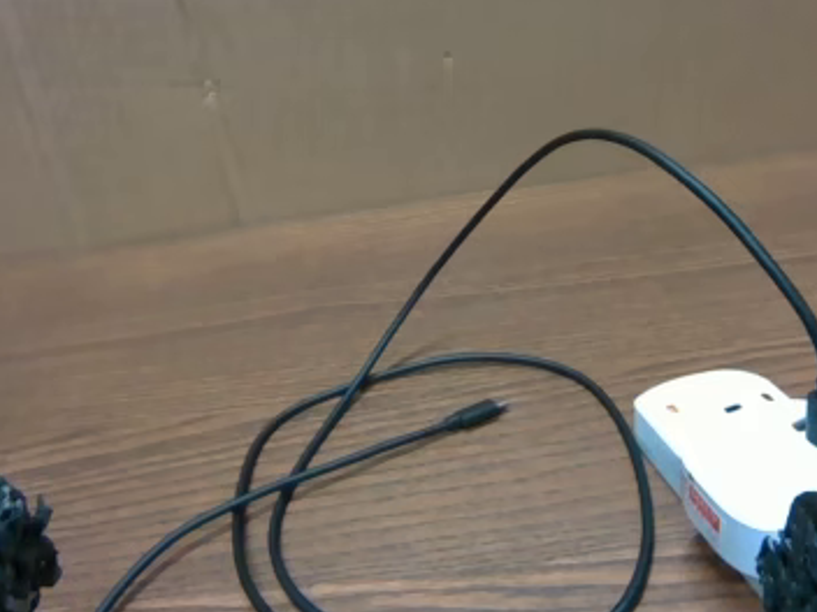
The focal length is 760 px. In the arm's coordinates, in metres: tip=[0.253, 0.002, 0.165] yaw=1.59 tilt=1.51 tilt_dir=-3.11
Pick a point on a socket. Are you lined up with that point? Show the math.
Socket: at (748, 436)
Going straight down, the gripper lands: below the image
Offset right in the image ≈ 0.102 m
Offset up in the image ≈ 0.144 m
Image right, in the arm's axes = (cos(yaw), sin(yaw)) = (cos(1.59), sin(1.59)) = (-0.019, 1.000)
Image up, in the arm's axes = (-sin(yaw), cos(yaw)) = (-1.000, -0.019)
Move = offset right × image right + offset up × image up = 0.102 × (-0.019, 1.000) + 0.144 × (-1.000, -0.019) = (-0.146, 0.099) m
New position = tip + move = (0.253, 0.002) + (-0.146, 0.099) = (0.107, 0.101) m
Length of the move = √((-0.146)² + 0.099²) = 0.176 m
Lined up (within 0.02 m)? 0.176 ≥ 0.02, so no
